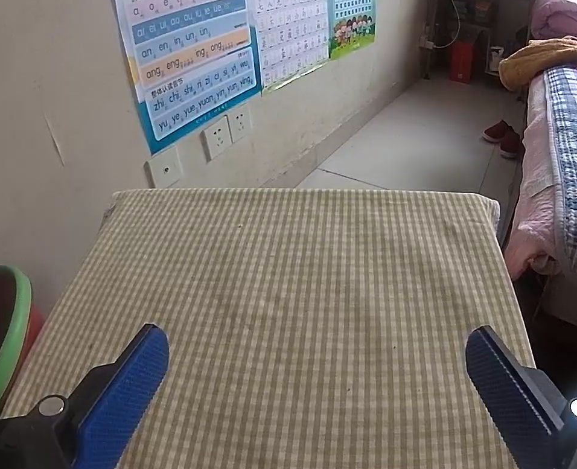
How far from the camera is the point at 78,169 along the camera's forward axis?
62.8cm

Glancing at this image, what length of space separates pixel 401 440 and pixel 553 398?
0.777ft

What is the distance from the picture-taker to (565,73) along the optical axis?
2.835 feet

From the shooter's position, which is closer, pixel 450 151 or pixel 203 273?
pixel 203 273

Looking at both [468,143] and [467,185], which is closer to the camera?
[467,185]

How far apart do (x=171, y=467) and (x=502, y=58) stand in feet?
8.224

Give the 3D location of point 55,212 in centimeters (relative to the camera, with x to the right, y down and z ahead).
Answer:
(-45.1, -4.0, 61.3)

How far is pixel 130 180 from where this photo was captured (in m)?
0.746

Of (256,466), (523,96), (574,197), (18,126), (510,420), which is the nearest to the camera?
(510,420)

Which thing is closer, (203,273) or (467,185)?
(203,273)

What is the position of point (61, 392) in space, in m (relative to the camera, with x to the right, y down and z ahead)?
(-0.238, 0.163, 0.307)

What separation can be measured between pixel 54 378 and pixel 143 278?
16.4 cm

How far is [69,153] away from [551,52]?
1.505 meters

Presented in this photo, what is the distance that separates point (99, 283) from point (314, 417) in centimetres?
30.4

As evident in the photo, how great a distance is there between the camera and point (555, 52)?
37.66 inches

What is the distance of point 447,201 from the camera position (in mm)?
476

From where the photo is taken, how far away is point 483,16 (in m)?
1.846

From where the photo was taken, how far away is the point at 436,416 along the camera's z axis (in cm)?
26.8

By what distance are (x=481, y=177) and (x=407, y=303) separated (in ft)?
3.746

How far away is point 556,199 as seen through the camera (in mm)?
398

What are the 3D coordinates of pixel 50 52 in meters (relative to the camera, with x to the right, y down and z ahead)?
(-0.417, -0.307, 0.484)

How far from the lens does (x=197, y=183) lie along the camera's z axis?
0.924m

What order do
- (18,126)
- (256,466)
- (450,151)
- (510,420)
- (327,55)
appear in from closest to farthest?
(510,420) < (256,466) < (18,126) < (327,55) < (450,151)
